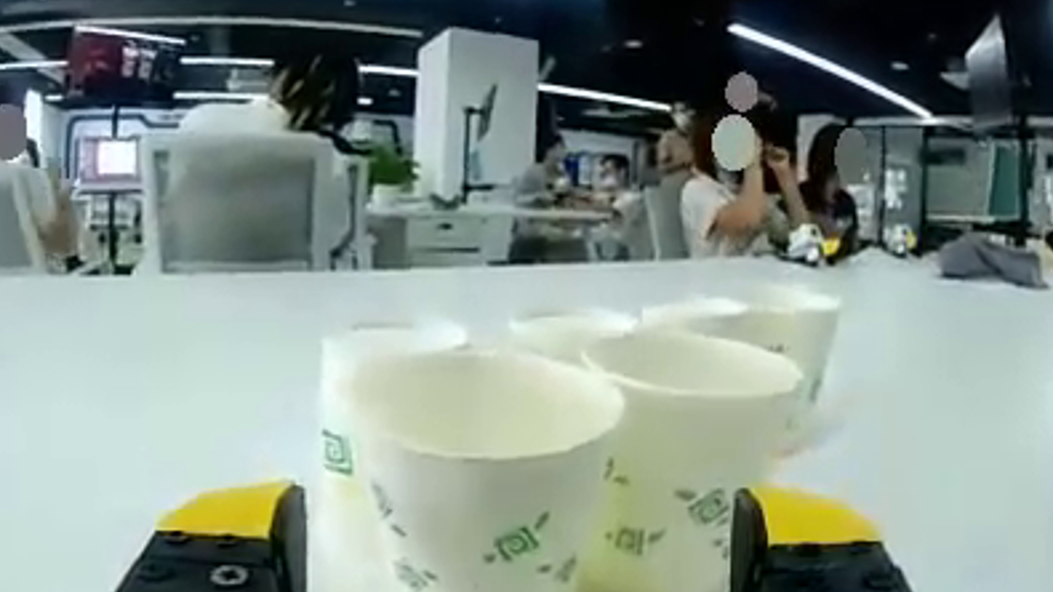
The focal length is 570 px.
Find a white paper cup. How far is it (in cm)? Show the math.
Location: (558, 332)
Edges: (513, 337), (611, 337)
Apparent size = 611 - 513 = 98 px
Actual size ≈ 3.8 cm
Distance = focal length * actual size / apparent size = 570 * 3.8 / 98 = 22.1 cm
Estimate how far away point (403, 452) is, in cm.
10.5
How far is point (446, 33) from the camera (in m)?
5.578
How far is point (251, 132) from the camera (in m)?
1.064
